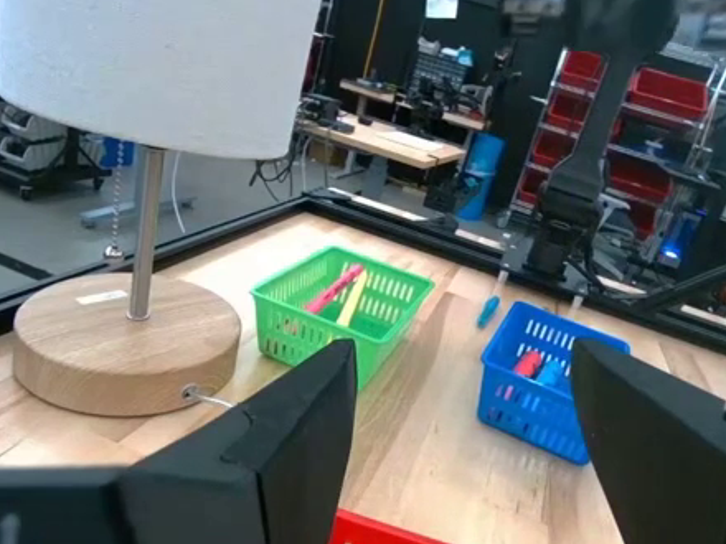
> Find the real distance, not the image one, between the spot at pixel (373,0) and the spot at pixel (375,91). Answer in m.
1.03 meters
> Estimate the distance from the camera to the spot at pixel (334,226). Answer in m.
0.79 meters
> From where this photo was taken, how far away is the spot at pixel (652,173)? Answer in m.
3.77 meters
